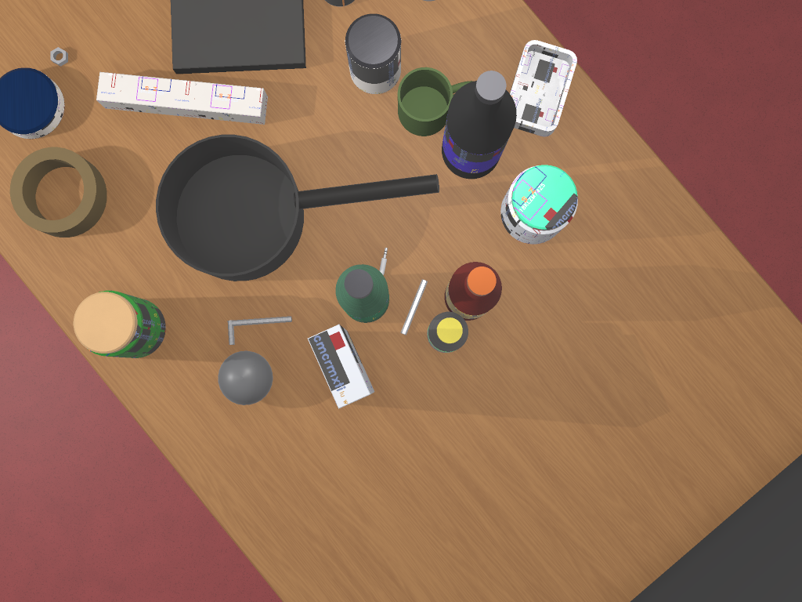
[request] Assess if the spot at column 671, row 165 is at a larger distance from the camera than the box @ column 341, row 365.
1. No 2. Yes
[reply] 2
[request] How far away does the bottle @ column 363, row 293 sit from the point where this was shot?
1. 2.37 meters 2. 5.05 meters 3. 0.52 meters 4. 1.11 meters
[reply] 4
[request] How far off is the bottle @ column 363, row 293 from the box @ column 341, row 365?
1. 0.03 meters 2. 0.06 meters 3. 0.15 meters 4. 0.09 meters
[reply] 4
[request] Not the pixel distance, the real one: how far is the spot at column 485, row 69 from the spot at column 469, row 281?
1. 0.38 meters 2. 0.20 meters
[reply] 1
